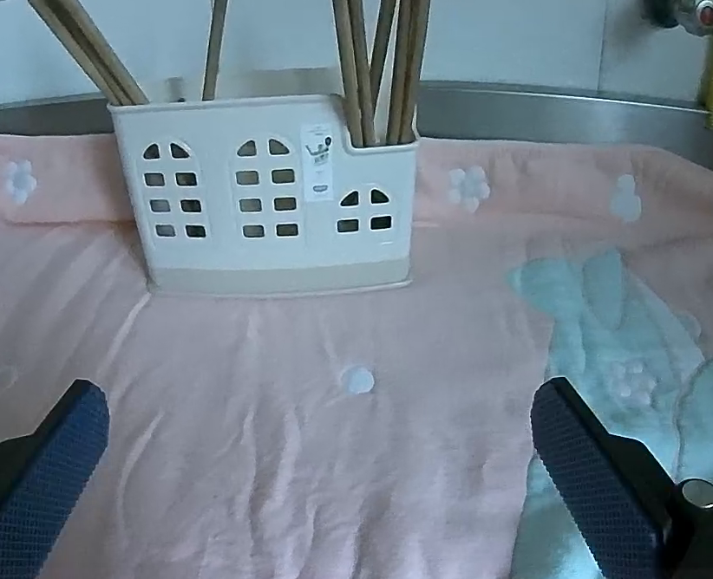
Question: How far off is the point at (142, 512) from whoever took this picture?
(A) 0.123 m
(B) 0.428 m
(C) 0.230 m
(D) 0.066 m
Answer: (C) 0.230 m

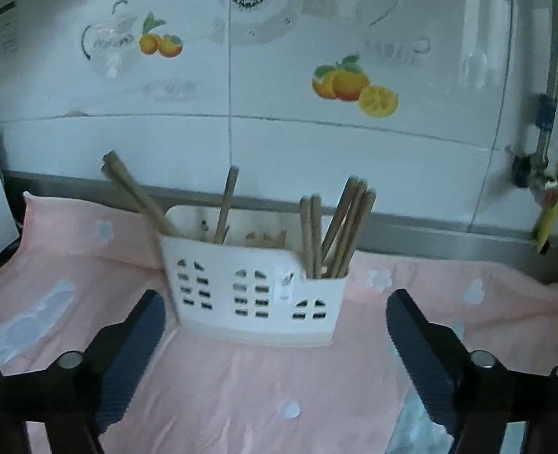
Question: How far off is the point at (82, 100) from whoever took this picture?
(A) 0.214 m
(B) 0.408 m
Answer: (B) 0.408 m

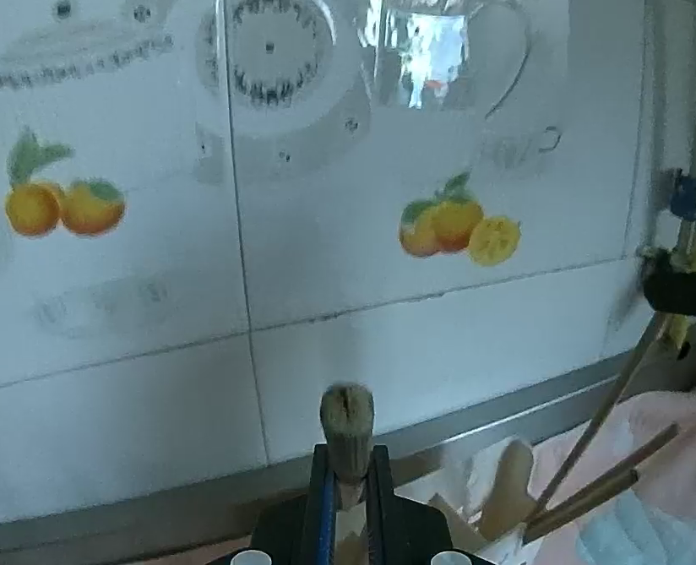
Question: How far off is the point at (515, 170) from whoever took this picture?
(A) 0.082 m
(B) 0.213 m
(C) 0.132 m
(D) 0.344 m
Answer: (D) 0.344 m

